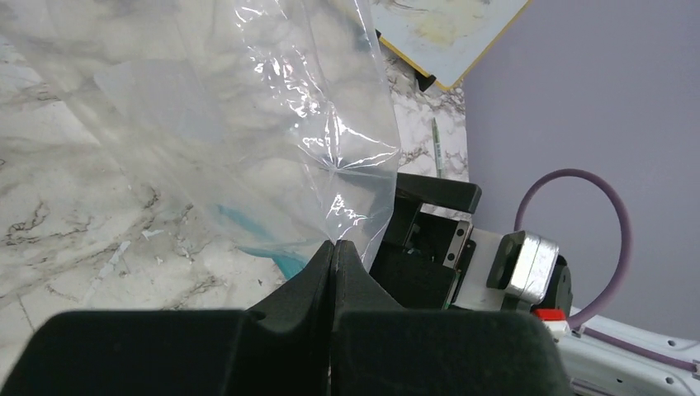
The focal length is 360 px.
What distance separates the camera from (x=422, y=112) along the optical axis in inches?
24.57

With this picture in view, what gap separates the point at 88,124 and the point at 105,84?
0.036 metres

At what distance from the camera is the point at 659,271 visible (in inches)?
23.44

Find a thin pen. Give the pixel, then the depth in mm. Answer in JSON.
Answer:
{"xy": [435, 145], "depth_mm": 658}

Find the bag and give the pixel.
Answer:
(248, 108)

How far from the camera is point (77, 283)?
0.283 meters

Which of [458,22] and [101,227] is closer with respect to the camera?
[101,227]

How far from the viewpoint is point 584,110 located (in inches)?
24.75

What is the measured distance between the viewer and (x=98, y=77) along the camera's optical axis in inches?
11.33

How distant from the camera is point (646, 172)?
0.584 m

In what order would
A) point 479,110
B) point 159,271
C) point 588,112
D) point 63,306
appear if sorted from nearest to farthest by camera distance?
point 63,306 → point 159,271 → point 588,112 → point 479,110

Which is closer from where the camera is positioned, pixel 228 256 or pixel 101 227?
pixel 101 227

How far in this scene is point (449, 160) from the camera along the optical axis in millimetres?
697

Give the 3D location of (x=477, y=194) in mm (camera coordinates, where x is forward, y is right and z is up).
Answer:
(262, 91, 6)

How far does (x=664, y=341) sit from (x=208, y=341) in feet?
1.472

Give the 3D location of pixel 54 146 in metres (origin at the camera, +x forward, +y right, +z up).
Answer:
(0.270, -0.228, 0.043)

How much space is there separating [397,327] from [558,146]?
0.749m

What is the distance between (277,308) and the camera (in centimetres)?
7.7

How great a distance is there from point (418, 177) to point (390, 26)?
305 millimetres
